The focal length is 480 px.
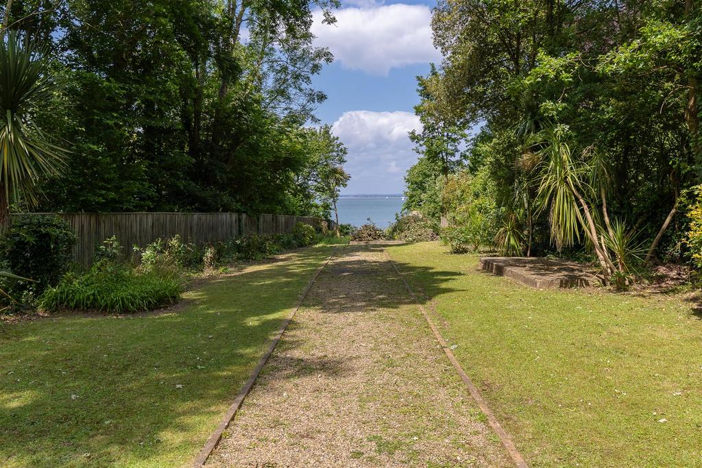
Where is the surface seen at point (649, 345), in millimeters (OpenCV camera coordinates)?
(3767, 1401, 6047)

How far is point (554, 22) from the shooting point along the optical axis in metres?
16.0

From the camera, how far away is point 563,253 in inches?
597

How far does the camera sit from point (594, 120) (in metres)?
12.0

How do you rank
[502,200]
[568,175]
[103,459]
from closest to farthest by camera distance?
[103,459]
[568,175]
[502,200]

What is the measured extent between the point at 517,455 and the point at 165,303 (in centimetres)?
744

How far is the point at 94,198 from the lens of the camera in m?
12.1

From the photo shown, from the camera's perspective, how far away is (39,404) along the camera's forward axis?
4.36 meters

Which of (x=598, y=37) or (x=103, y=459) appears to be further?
(x=598, y=37)

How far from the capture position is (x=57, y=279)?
28.9 ft

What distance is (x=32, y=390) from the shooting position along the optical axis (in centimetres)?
470

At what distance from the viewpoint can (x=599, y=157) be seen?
10570 millimetres

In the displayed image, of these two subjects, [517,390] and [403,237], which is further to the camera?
[403,237]

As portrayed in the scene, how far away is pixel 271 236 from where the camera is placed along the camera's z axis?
23812 millimetres

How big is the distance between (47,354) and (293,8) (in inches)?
670

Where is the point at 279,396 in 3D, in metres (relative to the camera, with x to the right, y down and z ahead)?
(-0.69, 1.57, 4.62)

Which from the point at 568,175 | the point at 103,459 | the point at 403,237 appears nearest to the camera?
the point at 103,459

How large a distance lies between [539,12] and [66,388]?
17.3 m

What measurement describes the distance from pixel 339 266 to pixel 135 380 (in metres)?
10.9

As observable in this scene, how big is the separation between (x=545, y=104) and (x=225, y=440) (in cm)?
1177

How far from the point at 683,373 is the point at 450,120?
20963 mm

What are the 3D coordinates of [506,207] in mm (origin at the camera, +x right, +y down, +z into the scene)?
(5284, -883, 16234)
